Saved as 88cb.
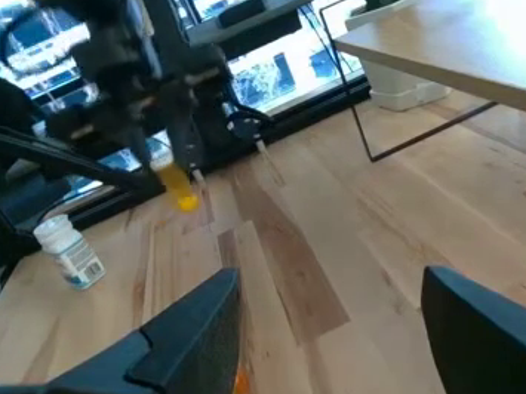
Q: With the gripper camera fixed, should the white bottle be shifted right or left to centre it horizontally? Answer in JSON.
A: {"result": "right"}
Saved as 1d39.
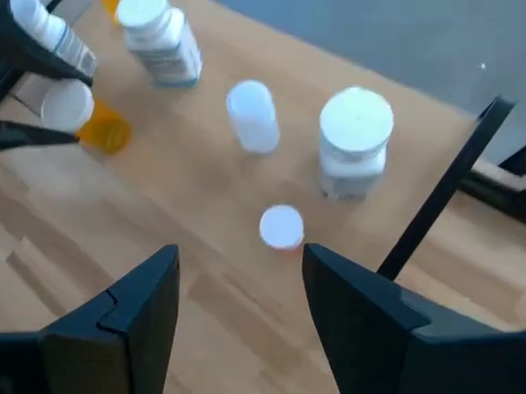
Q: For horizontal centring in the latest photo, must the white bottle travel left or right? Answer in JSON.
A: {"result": "left"}
